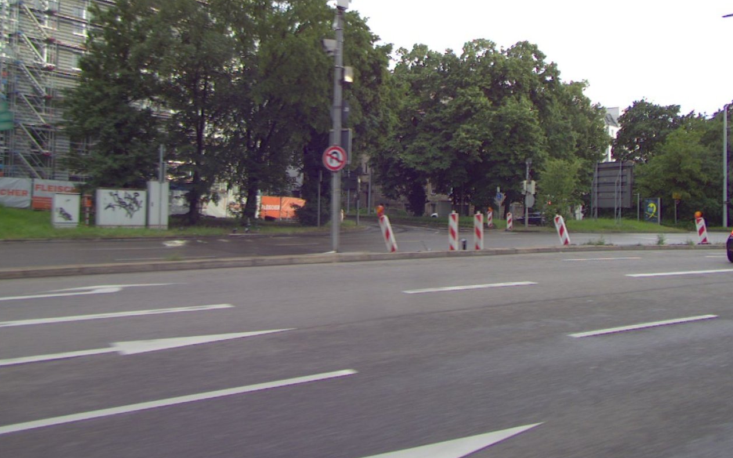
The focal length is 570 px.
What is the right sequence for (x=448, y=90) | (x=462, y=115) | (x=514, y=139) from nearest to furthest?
(x=514, y=139)
(x=462, y=115)
(x=448, y=90)

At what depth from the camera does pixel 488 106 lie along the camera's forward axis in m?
48.9

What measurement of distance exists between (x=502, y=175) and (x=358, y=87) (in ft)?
75.0

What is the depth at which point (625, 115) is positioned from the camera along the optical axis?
8228 centimetres

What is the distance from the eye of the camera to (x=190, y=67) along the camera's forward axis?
89.9ft

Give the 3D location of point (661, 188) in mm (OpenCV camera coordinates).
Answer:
(31226, -4285, 63481)

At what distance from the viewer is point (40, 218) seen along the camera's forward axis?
24093 mm

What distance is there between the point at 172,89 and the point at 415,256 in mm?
21855

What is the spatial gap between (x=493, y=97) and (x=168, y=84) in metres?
33.9

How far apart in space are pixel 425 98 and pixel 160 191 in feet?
113

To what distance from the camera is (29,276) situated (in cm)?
899

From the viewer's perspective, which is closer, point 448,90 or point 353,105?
point 353,105

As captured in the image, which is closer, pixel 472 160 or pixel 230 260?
pixel 230 260

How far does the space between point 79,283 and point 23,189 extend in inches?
1179

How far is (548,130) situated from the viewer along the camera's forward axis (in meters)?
55.8

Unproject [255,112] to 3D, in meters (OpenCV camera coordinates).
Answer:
(-5.38, -5.42, 27.01)

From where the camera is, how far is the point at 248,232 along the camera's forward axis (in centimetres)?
2644

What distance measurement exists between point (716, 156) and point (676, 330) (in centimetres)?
6433

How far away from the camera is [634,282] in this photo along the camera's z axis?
10.7 m

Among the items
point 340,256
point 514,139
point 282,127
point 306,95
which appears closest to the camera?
point 340,256

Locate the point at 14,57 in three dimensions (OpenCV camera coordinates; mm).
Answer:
(-24295, -11364, 37140)

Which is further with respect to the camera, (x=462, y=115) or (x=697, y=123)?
(x=697, y=123)

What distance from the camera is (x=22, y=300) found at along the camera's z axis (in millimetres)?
7180
